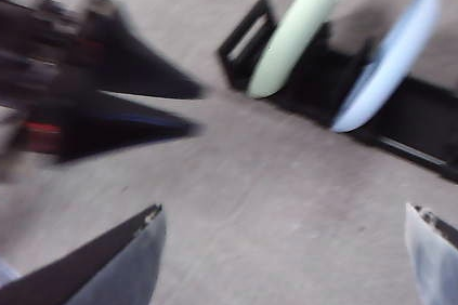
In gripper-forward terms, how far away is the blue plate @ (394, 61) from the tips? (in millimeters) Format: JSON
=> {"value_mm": 360}
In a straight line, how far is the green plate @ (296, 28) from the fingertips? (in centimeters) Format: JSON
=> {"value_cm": 43.3}
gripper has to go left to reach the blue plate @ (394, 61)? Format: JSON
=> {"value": false}
